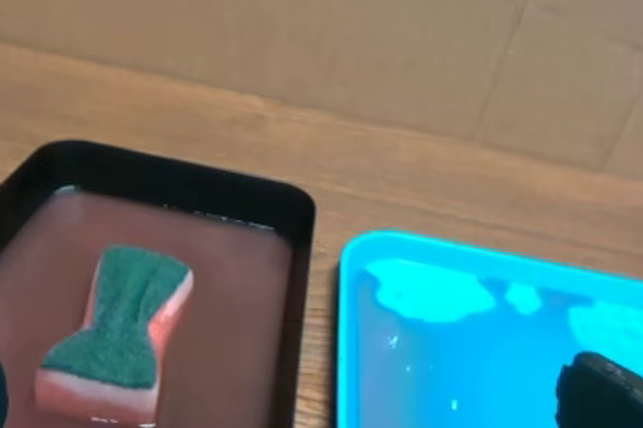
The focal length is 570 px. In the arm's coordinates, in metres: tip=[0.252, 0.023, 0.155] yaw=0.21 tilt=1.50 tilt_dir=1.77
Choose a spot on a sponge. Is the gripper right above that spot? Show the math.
Sponge: pixel (99, 368)
Spot straight below the gripper: below the image
Gap right in the image ≈ -0.056 m
Gap up in the image ≈ 0.111 m
Image right, in the arm's axes = (cos(yaw), sin(yaw)) = (cos(0.21), sin(0.21)) = (0.978, 0.208)
Image up, in the arm's axes = (-sin(yaw), cos(yaw)) = (-0.208, 0.978)
Move = gap right × image right + gap up × image up = -0.056 × (0.978, 0.208) + 0.111 × (-0.208, 0.978) = (-0.078, 0.097) m
Target = tip + move = (0.252, 0.023) + (-0.078, 0.097) = (0.174, 0.120) m
Length of the move = √((-0.078)² + 0.097²) = 0.124 m
Lined up (within 0.02 m)? 0.124 ≥ 0.02, so no
